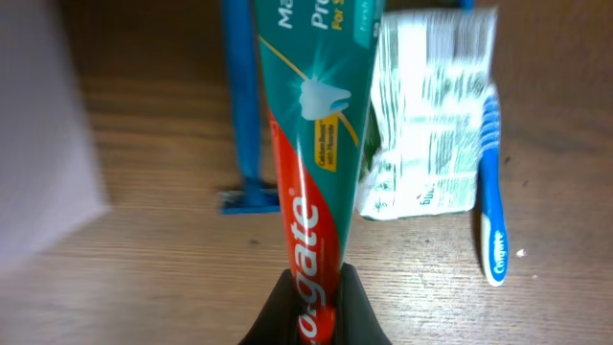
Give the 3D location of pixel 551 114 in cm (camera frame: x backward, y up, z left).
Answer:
(-15.6, 2.9, -12.6)

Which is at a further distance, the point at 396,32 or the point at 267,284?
the point at 267,284

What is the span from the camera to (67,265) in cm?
18.8

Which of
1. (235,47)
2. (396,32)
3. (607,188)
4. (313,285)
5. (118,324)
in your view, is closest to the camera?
(313,285)

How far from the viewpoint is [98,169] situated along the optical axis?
0.561ft

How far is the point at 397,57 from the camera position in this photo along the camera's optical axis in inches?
4.77

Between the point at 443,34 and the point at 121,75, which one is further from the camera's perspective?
the point at 121,75

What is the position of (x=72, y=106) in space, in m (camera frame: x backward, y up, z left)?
(-0.163, 0.034, 0.123)

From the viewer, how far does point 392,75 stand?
0.403 ft

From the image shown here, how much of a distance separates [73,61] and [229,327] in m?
0.174

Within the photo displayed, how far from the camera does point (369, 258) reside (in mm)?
180

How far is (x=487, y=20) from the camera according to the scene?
120mm

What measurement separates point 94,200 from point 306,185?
161mm

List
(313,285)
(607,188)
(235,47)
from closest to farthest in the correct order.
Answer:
1. (313,285)
2. (235,47)
3. (607,188)

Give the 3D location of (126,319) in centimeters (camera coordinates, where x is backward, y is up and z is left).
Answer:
(-19.7, -9.5, 11.3)

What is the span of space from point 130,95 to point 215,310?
0.443 feet

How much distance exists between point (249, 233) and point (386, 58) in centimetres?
11.7

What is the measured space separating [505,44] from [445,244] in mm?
108

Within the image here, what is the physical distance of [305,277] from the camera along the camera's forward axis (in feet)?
0.241

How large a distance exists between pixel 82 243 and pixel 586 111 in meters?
0.286

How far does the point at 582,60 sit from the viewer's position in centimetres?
14.9

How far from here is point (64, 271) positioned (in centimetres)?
18.9

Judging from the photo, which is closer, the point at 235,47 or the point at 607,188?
the point at 235,47
